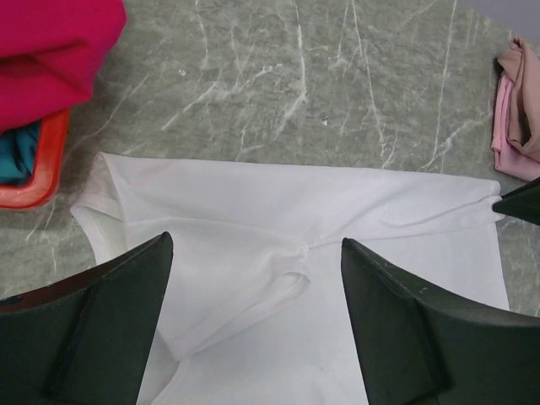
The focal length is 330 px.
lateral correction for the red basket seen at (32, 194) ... Left 5.6 inches.
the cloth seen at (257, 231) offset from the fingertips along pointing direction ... 4.7 inches.
